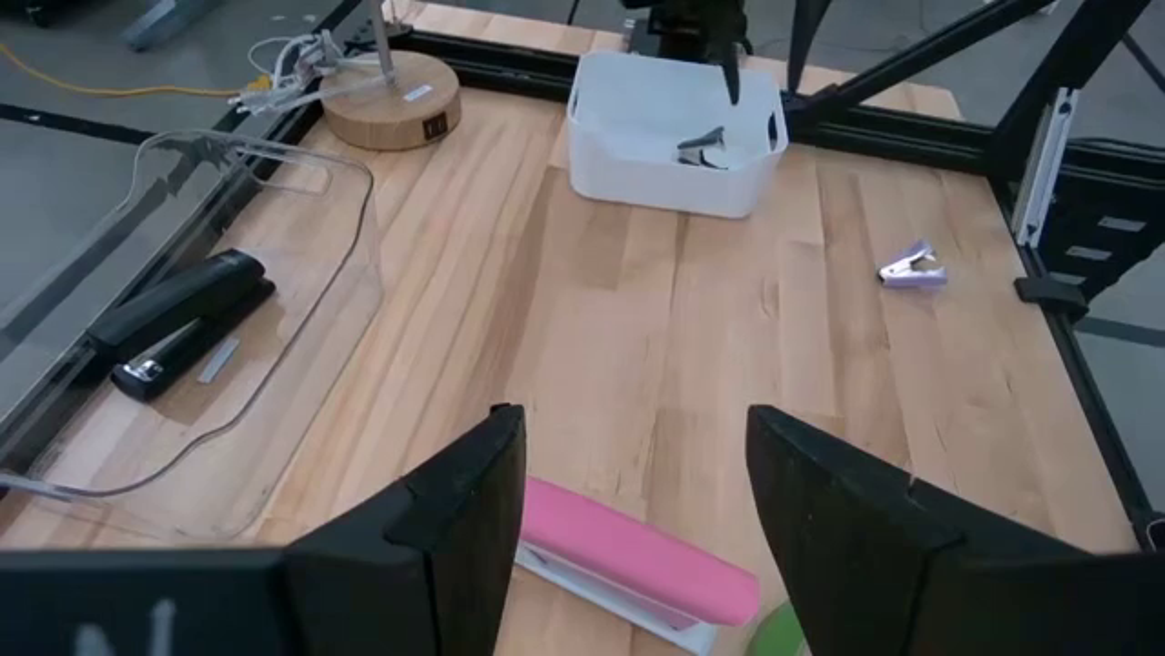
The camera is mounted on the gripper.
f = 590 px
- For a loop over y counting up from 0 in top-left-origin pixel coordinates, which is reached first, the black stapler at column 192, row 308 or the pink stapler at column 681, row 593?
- the black stapler
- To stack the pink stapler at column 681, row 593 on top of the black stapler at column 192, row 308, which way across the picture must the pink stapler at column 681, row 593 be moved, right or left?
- left
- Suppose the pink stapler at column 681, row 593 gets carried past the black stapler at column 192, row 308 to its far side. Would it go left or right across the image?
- left
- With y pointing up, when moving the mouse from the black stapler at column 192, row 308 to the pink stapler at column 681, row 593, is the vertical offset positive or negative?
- negative
